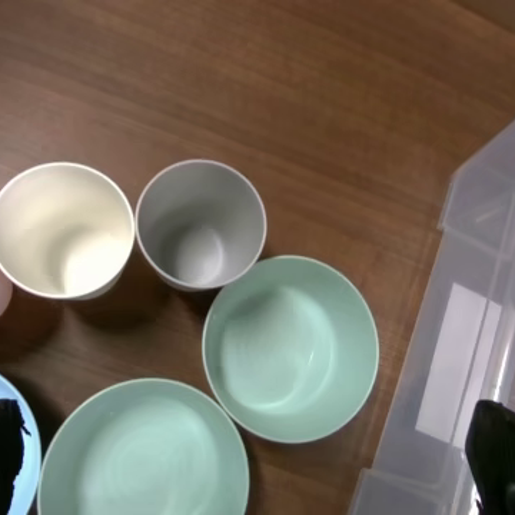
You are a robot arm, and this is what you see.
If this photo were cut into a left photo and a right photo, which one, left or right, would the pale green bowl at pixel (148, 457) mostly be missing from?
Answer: right
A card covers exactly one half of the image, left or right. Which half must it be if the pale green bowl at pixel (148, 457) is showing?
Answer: right
